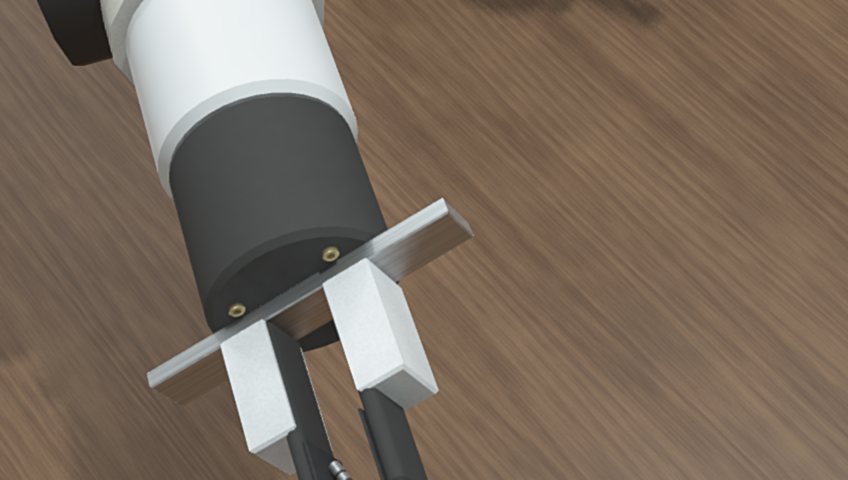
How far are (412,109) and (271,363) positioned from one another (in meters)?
0.352

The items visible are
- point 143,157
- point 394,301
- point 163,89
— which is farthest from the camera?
point 143,157

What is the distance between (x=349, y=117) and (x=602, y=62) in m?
0.307

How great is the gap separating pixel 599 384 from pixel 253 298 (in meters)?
0.269

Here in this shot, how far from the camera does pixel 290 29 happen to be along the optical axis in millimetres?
520

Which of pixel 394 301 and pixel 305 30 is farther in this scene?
pixel 305 30

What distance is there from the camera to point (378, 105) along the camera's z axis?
2.652 ft

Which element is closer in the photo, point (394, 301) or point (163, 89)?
point (394, 301)

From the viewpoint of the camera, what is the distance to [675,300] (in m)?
0.728

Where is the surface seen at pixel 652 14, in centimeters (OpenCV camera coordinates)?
(11.6, -11.5, 81.3)

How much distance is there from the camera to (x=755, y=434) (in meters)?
0.689

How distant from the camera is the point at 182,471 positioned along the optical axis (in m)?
0.719

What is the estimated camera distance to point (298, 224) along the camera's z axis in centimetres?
46.6

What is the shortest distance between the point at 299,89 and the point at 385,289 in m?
0.076

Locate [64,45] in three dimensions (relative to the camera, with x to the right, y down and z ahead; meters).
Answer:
(-0.130, -0.070, 0.579)

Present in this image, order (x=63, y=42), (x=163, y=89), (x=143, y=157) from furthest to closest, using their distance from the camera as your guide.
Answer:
(x=143, y=157) → (x=63, y=42) → (x=163, y=89)

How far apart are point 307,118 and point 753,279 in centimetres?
30.2

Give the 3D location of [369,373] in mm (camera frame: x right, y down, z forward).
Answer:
(-15, 38, 451)

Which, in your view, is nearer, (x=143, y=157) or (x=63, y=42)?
(x=63, y=42)

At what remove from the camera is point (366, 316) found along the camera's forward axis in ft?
1.510

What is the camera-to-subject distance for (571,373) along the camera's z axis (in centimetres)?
71.6

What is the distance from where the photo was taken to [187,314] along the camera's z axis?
761 millimetres

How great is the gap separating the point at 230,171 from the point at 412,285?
277 mm
